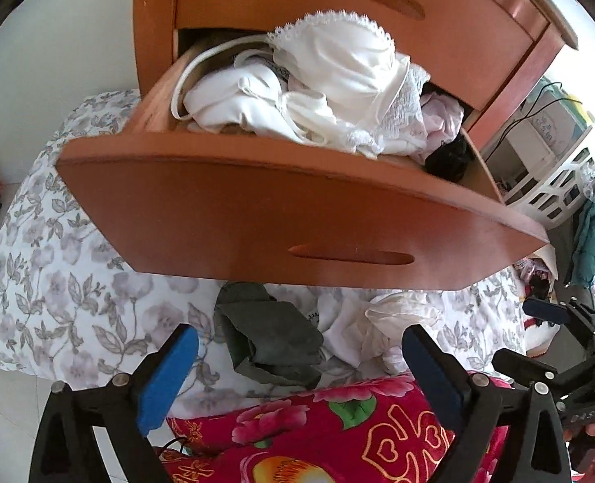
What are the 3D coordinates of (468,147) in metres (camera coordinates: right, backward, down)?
(0.219, -0.254, -0.125)

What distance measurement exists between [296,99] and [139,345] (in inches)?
13.67

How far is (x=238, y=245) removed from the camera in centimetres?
16.3

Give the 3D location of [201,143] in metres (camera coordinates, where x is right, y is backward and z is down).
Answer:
(-0.041, -0.096, -0.042)

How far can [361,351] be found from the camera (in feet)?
1.036

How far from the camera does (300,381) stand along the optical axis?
11.10 inches

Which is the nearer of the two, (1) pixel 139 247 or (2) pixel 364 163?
(2) pixel 364 163

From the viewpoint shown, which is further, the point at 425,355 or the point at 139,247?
the point at 139,247

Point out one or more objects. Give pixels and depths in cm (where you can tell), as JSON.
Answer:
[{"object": "orange wooden drawer", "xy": [258, 215], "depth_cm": 13.2}, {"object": "white laundry basket", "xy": [555, 187]}, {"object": "grey floral bedsheet", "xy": [52, 281]}, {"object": "red flowered pillow", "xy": [332, 446]}, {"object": "dark grey garment", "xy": [270, 338], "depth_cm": 27.0}]

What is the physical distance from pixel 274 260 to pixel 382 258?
8.4 centimetres

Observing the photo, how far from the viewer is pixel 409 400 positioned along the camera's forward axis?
0.180m

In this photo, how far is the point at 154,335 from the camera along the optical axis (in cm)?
28.3

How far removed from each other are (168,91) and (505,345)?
744mm

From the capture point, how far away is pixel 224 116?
0.178 meters

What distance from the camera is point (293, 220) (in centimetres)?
13.7

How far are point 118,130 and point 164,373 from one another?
59.4 cm

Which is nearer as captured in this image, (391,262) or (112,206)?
(112,206)

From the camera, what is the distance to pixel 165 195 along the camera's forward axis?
11.3cm
